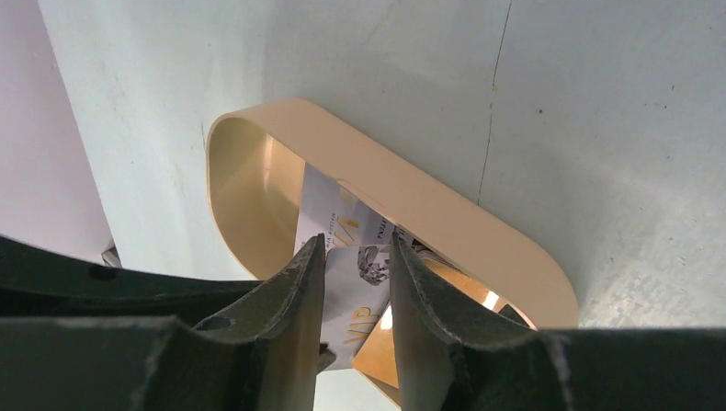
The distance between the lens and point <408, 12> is 15.2 centimeters.
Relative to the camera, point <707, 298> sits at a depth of 13.2 centimeters.
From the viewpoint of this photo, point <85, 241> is 56.3 centimeters away.
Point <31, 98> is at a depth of 42.9 centimeters.
